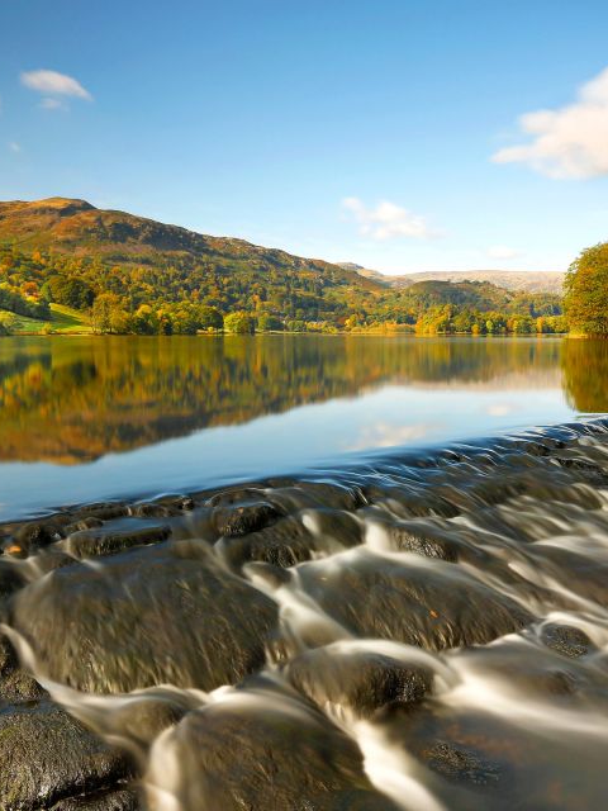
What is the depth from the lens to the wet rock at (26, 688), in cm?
428.9
